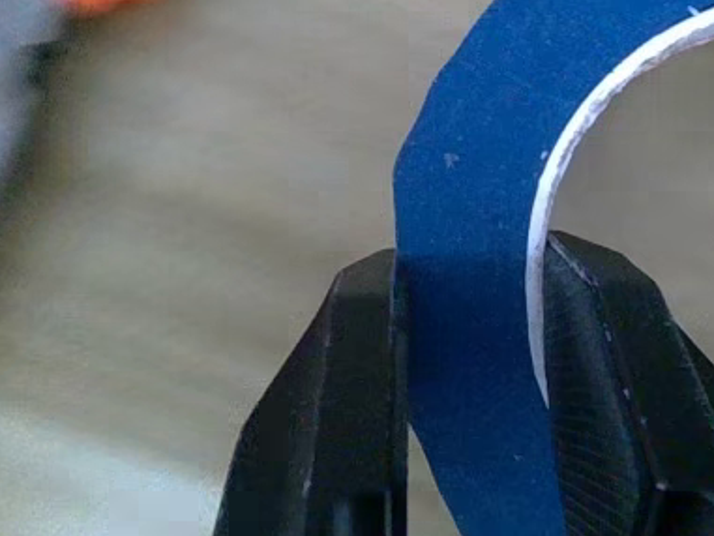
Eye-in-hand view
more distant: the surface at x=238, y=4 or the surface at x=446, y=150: the surface at x=238, y=4
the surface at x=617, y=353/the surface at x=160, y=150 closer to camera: the surface at x=617, y=353
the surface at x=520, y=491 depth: 3.7 inches
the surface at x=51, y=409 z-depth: 5.1 inches
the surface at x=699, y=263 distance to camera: 4.7 inches
